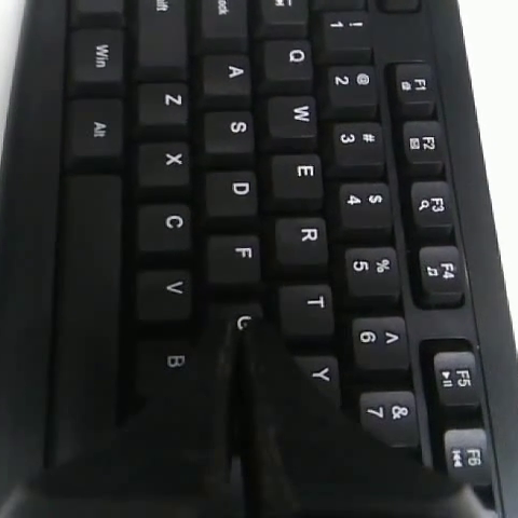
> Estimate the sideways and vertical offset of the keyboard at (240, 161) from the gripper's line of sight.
Right: 0.1 in, up: 1.6 in
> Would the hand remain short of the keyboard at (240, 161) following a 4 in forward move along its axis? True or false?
False
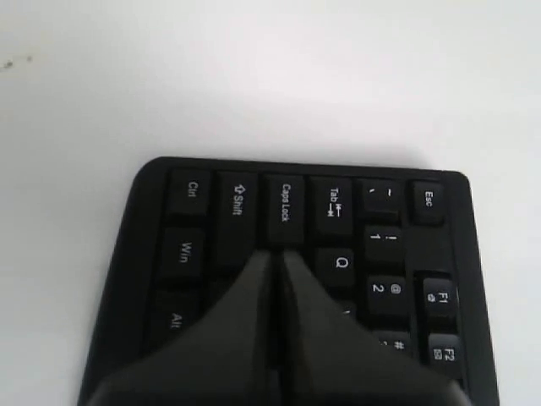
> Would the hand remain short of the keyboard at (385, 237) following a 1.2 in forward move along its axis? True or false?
True
